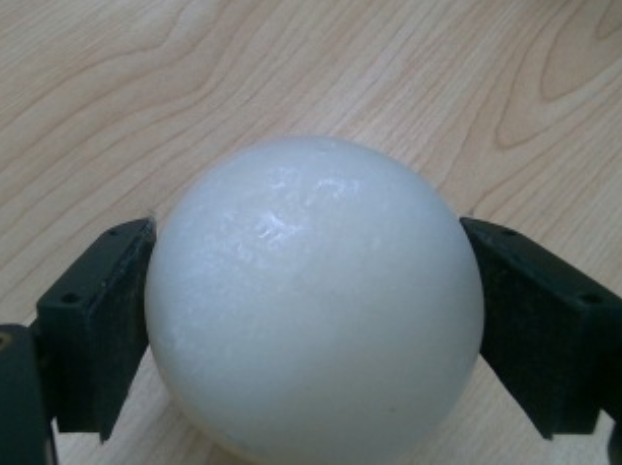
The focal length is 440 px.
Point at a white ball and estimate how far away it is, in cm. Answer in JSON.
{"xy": [314, 303], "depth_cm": 7.2}
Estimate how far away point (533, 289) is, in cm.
7.4
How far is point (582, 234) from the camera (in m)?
0.140
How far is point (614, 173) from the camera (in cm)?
14.7
